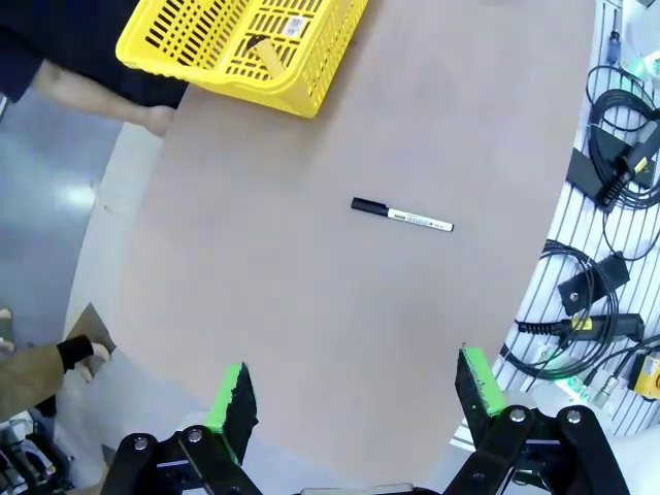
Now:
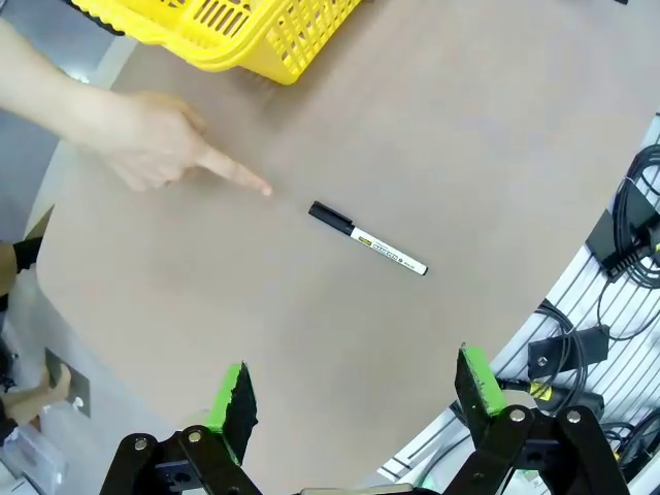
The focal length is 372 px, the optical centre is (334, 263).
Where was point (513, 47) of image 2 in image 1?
[466, 47]
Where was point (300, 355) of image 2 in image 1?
[371, 327]
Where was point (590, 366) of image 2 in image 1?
[618, 290]
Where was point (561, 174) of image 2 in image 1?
[531, 127]
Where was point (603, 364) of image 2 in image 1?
[630, 285]
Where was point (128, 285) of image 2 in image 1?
[205, 311]
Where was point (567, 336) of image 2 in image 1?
[588, 269]
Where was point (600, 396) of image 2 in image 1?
[637, 314]
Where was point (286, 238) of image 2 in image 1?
[337, 232]
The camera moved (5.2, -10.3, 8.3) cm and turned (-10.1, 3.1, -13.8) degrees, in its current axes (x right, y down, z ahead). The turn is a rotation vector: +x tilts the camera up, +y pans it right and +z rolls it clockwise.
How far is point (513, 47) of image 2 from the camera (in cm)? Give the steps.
In image 1: (466, 47)
Lens distortion: too large to triangulate
Depth by eye: about 33.5 cm
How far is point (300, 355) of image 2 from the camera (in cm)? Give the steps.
In image 1: (371, 327)
Lens distortion: small
Without the rotation = (371, 327) rotated by (10.1, -3.1, 13.8) degrees = (342, 266)
Shift in y = 266 - 355 = -89 px
Pixels from centre = 266 - 263 = 3 px
Depth = (focal length * move down - pixels from centre * move ahead) / shift = (372 * (-10.3) - 3 * 8.3) / (-89) = (-3831.6 - 24.9) / (-89) = -3856.5 / (-89) = 43.3 cm
